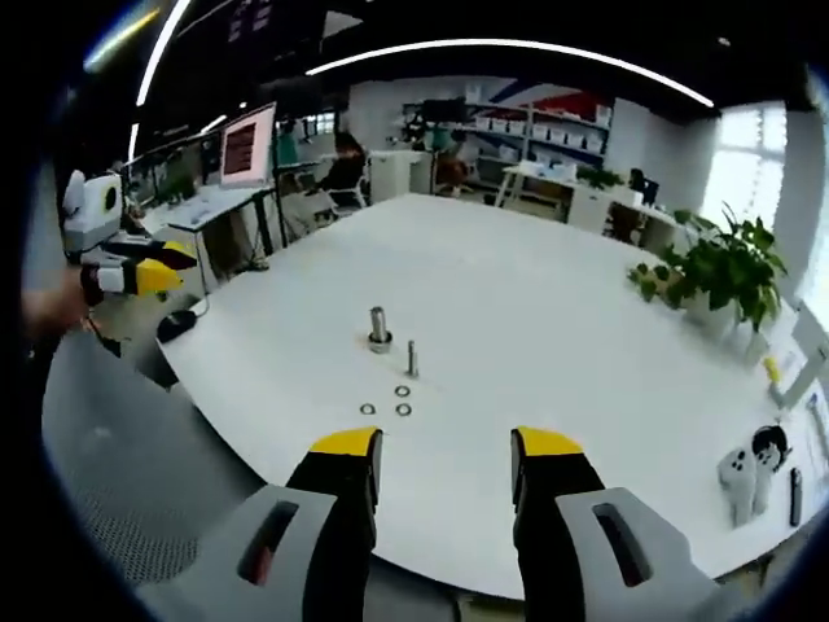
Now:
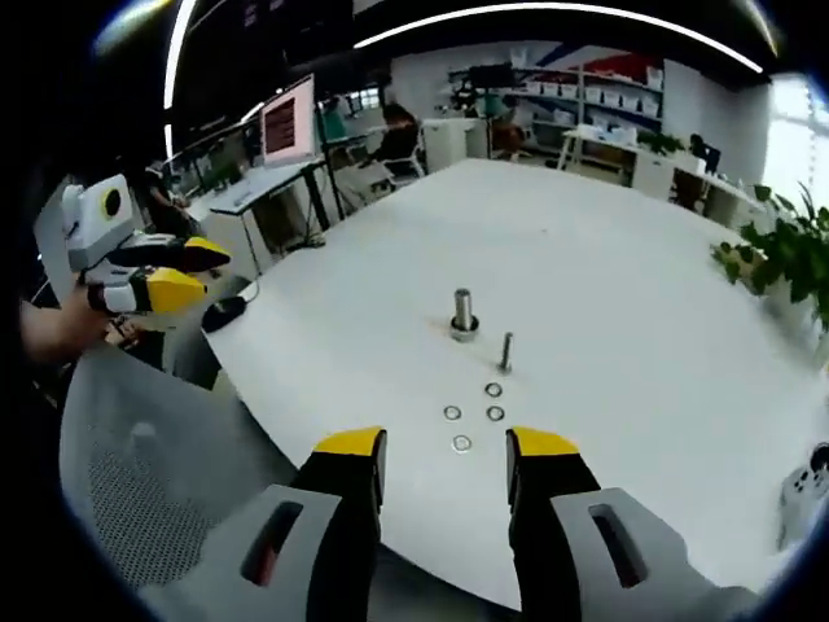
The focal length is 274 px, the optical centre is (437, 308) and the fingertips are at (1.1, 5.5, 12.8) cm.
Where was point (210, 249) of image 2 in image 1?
[183, 252]
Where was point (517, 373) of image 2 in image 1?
[423, 378]
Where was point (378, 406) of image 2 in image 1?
[307, 405]
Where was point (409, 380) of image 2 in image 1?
[333, 384]
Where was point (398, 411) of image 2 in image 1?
[323, 409]
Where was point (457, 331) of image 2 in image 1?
[374, 343]
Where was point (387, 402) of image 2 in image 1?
[312, 404]
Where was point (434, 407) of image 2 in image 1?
[352, 405]
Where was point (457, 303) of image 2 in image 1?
[373, 319]
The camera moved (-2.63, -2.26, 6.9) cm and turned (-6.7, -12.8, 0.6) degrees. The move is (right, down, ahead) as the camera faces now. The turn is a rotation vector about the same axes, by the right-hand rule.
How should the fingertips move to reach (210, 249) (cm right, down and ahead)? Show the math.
Same point in image 1: (183, 252)
Lens distortion: too large to triangulate
Depth by eye ~ 16.6 cm
Right of the camera ~ -19.0 cm
Down from the camera ~ -5.0 cm
Offset = (right, down, depth) - fingertips = (-19.0, -5.0, 16.6) - (1.1, 5.5, 12.8) = (-20.1, -10.5, 3.8) cm
Between the fingers? no
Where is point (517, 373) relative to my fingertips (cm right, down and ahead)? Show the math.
Same point in image 1: (423, 378)
Lens distortion: too large to triangulate
Depth by eye ~ 29.7 cm
Right of the camera ~ 9.1 cm
Down from the camera ~ 7.4 cm
Offset = (right, down, depth) - fingertips = (9.1, 7.4, 29.7) - (1.1, 5.5, 12.8) = (8.0, 1.9, 16.9) cm
Between the fingers? no
